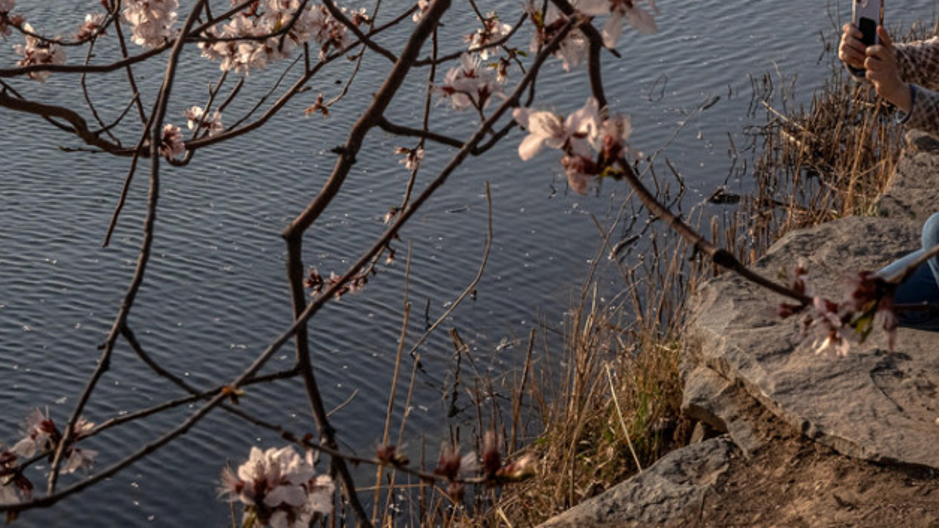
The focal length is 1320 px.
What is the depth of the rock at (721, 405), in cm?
364.9
